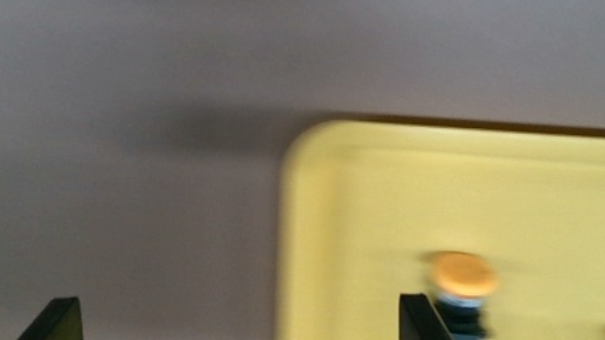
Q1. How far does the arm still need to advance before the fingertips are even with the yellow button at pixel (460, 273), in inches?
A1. ~6.5 in

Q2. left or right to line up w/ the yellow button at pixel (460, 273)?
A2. right

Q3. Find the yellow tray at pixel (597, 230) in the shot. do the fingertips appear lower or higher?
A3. lower

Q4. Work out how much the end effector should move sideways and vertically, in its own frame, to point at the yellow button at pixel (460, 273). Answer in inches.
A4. right 5.0 in; down 2.5 in

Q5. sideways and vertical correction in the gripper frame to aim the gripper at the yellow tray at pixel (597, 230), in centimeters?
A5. right 21.3 cm; down 3.7 cm

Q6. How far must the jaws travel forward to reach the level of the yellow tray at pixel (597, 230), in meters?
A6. ~0.166 m

